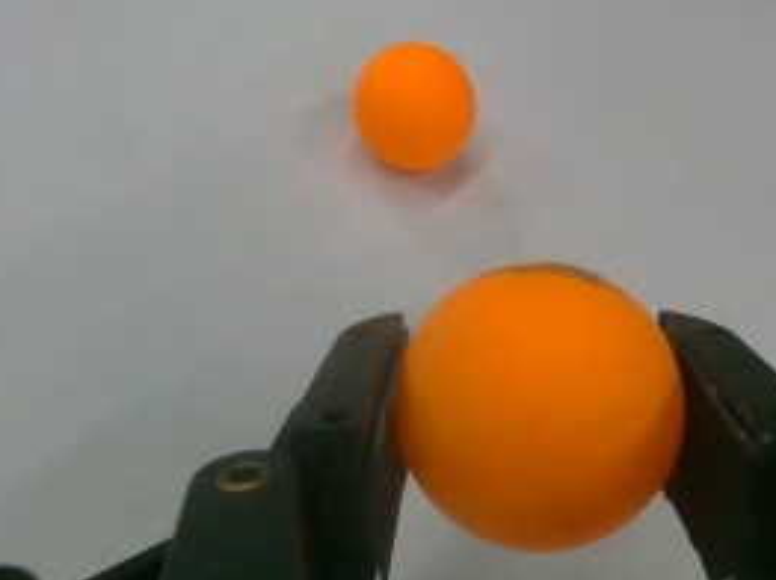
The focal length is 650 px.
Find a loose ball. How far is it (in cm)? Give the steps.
Pixel: (416, 105)
Opposite edges: (414, 42), (414, 173)
Apparent size = 173 − 42 = 131 px
Actual size ≈ 3.9 cm
Distance = focal length × actual size / apparent size = 650 × 3.9 / 131 = 19.4 cm
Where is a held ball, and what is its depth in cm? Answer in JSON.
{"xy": [543, 406], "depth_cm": 6.7}
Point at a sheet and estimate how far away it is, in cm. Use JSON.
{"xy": [63, 267], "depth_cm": 17.9}
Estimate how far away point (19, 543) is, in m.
0.142
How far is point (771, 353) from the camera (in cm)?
21.1
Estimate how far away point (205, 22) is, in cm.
24.0
